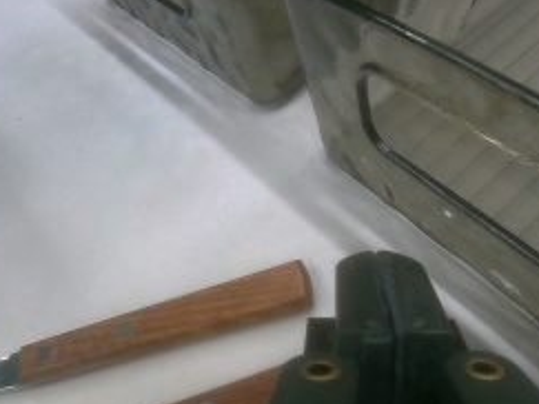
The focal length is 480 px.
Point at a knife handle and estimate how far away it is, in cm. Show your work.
Pixel: (271, 294)
Edge pixels: (20, 372), (306, 282)
Apparent size = sqrt((306 - 20)**2 + (372 - 282)**2) = 300 px
Actual size ~ 9.5 cm
Depth = focal length * actual size / apparent size = 480 * 9.5 / 300 = 15.2 cm
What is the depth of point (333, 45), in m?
0.124
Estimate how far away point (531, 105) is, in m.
0.087
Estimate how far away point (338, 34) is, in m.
0.119
